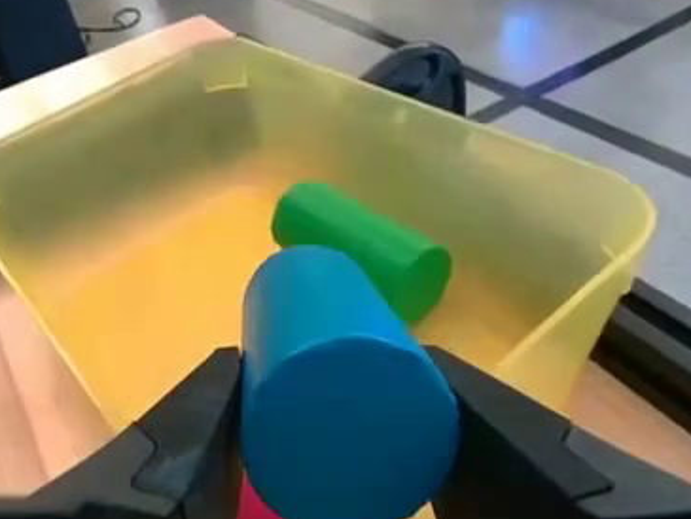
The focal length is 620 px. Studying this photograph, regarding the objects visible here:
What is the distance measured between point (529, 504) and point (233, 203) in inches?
8.49

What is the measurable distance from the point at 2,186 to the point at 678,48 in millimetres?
2240

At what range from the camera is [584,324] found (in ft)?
0.467

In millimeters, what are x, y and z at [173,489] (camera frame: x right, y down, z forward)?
(-17, 23, 58)

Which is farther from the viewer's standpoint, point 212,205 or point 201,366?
point 212,205

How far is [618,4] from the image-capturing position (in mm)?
2311

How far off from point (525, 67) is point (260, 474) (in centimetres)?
215.6

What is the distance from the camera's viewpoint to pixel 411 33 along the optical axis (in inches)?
92.09

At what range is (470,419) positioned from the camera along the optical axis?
0.083m

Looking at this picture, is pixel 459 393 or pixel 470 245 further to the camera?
pixel 470 245

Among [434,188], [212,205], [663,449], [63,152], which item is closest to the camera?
[663,449]

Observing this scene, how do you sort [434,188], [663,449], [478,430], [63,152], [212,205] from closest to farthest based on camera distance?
1. [478,430]
2. [663,449]
3. [434,188]
4. [63,152]
5. [212,205]

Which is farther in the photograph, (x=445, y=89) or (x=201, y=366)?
(x=445, y=89)

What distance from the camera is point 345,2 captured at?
8.670 ft

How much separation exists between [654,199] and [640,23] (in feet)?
3.140

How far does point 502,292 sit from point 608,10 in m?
2.435

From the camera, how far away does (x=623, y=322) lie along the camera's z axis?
0.612 ft

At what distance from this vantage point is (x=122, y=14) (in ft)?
9.497

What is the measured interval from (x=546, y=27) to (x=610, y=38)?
0.224 meters

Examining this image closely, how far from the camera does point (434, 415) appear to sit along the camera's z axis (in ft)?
0.272

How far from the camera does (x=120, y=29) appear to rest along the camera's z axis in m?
2.754

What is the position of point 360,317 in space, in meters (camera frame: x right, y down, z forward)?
(0.002, 0.008, 0.090)

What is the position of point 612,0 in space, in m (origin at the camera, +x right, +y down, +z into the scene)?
(0.938, -0.918, 2.340)
